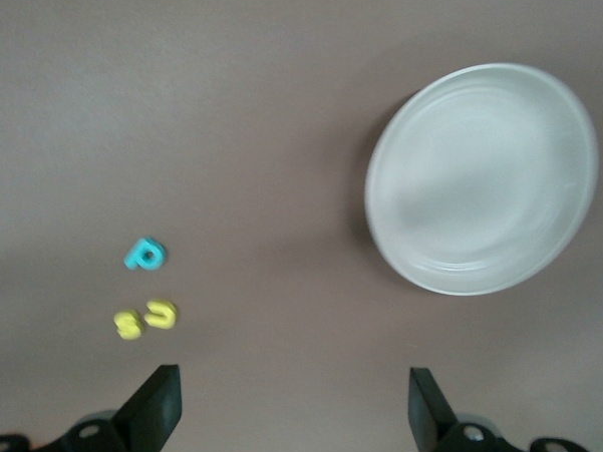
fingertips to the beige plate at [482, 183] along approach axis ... 7.5 inches
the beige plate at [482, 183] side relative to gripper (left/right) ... right
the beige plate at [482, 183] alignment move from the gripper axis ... 6.0 inches right / 3.3 inches up
